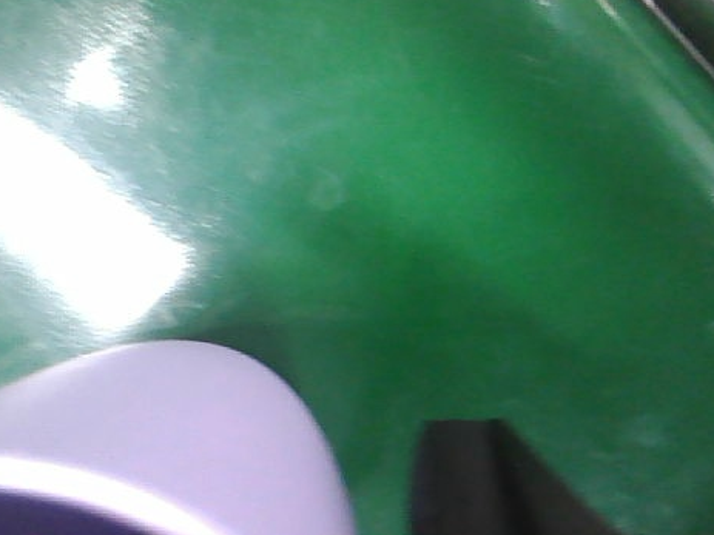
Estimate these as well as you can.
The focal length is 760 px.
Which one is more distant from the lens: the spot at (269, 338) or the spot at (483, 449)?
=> the spot at (269, 338)
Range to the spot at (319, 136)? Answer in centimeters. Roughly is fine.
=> 16 cm
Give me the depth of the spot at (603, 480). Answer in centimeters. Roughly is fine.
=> 17 cm
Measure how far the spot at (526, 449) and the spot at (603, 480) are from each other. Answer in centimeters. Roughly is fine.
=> 8 cm
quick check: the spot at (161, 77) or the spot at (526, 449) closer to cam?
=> the spot at (526, 449)
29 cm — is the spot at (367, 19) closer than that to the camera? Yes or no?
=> yes
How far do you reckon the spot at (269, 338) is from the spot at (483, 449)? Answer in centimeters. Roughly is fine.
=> 7 cm
